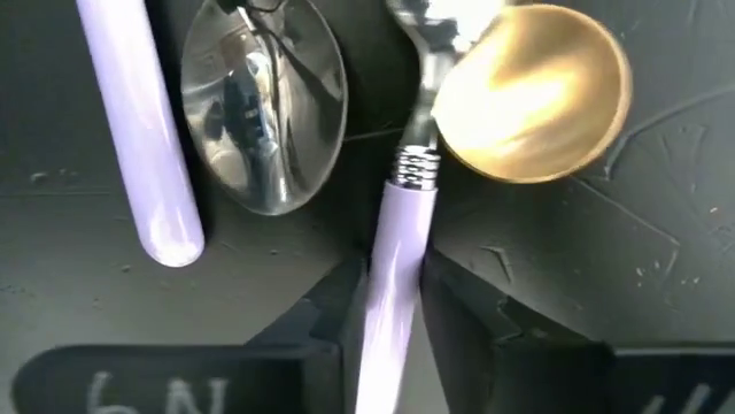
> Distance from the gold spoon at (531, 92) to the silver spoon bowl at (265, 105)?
approx. 2.3 inches
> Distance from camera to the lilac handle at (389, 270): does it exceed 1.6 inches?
yes
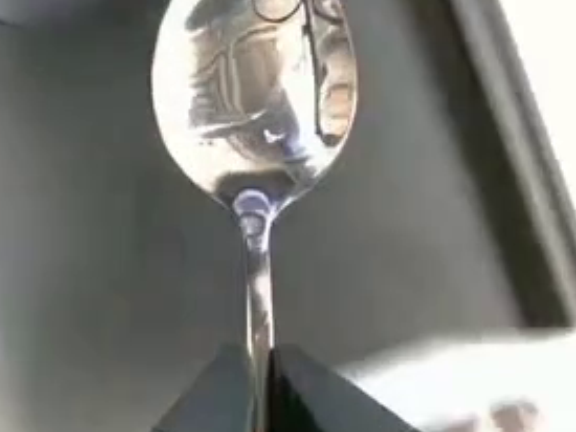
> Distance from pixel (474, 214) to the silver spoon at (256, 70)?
approx. 7.0 inches
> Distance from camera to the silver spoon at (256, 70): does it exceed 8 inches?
no
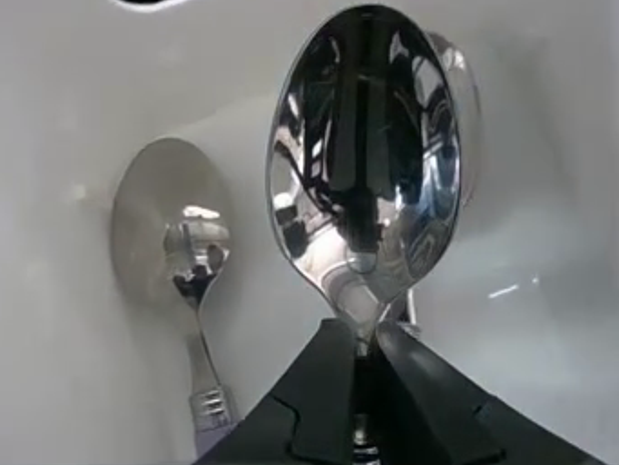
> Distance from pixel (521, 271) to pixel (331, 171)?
approx. 3.3 inches
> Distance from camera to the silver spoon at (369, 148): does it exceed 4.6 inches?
no
